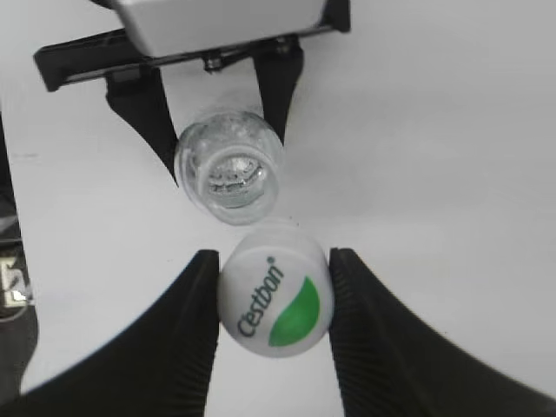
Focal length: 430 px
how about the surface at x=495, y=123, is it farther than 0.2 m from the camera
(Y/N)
Y.

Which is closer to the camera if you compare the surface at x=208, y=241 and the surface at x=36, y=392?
surface at x=36, y=392

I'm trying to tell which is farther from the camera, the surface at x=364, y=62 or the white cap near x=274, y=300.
surface at x=364, y=62

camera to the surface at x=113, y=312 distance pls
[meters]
0.331

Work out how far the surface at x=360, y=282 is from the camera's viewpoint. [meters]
0.096

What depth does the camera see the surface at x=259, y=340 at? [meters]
0.109

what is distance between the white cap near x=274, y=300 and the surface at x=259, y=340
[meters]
0.012

